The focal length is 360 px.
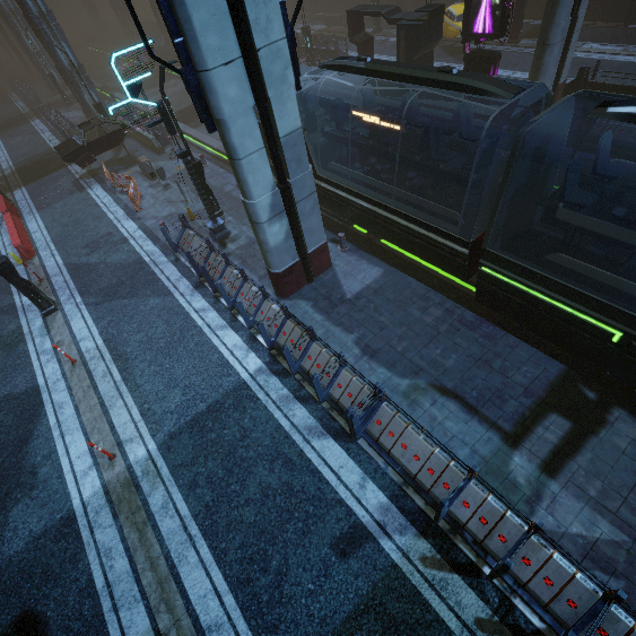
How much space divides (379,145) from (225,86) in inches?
197

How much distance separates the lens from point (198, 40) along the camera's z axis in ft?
22.3

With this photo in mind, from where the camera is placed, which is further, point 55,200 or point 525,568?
point 55,200

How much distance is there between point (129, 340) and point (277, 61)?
937 cm

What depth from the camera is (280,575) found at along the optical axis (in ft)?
23.3

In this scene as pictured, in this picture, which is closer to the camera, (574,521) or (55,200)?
(574,521)

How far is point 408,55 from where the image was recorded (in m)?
19.3

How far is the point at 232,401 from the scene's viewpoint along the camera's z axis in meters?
9.88

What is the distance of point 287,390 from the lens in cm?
980

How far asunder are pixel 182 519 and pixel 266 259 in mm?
7126

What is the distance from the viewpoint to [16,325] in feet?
45.1

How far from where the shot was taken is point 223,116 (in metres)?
7.82

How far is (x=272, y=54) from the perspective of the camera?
25.4ft

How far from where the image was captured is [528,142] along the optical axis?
24.2 feet

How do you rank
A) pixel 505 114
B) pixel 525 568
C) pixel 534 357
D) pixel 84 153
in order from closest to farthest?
1. pixel 525 568
2. pixel 534 357
3. pixel 505 114
4. pixel 84 153

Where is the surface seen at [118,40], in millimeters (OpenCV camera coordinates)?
(-28594, -39690, 51963)

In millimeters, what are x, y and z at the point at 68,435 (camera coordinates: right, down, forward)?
(-7040, 3314, 10115)

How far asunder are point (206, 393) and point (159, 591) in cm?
450

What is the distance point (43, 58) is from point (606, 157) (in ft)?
156

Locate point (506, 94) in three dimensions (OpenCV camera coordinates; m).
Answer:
(3.92, -4.65, 7.59)

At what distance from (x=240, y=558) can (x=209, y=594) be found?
2.65ft

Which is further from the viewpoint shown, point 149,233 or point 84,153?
point 84,153

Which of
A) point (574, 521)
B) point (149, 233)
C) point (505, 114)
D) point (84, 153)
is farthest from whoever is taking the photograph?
point (84, 153)
